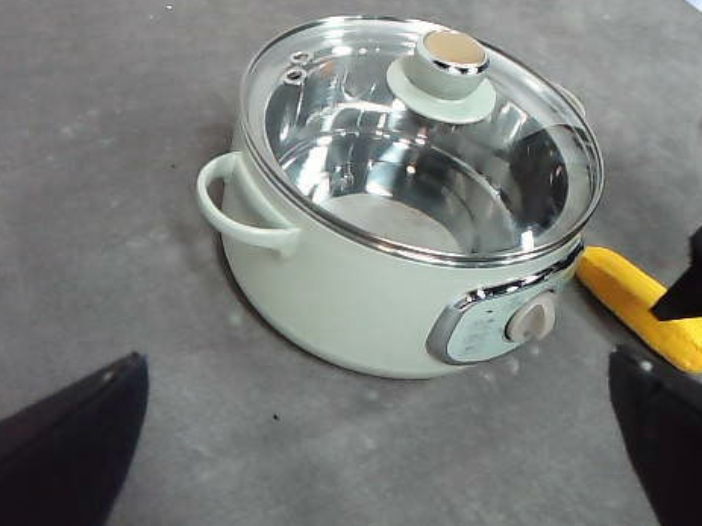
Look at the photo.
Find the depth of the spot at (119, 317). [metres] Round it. About 0.47 m
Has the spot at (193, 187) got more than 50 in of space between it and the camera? No
